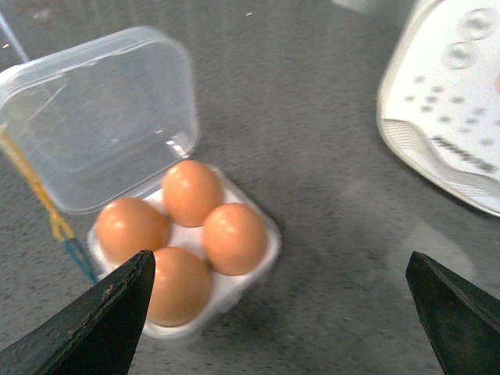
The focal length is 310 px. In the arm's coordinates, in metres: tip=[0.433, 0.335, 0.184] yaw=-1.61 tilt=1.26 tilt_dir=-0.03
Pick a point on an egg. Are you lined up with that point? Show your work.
Egg: pixel (191, 187)
Where the gripper would land if lowered straight down: (265, 361)
Offset right in the image ≈ -0.049 m
Offset up in the image ≈ 0.090 m
Image right, in the arm's axes = (cos(yaw), sin(yaw)) = (cos(-1.61), sin(-1.61)) = (-0.039, -0.999)
Image up, in the arm's axes = (-sin(yaw), cos(yaw)) = (0.999, -0.039)
Move = offset right × image right + offset up × image up = -0.049 × (-0.039, -0.999) + 0.090 × (0.999, -0.039) = (0.092, 0.045) m
Target = tip + move = (0.433, 0.335) + (0.092, 0.045) = (0.525, 0.380) m
Distance to move = √(0.092² + 0.045²) = 0.102 m
Lined up (within 0.02 m)? 0.102 ≥ 0.02, so no
